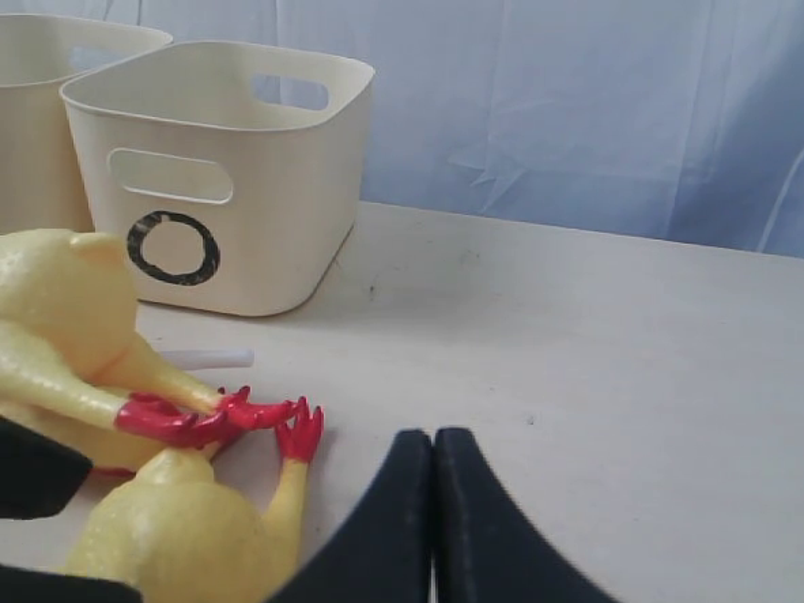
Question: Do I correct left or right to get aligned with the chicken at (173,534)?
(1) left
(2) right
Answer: 1

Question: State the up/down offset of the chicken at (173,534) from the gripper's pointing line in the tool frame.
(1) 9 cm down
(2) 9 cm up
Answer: 1

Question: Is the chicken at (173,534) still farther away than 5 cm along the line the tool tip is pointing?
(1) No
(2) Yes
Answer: 2

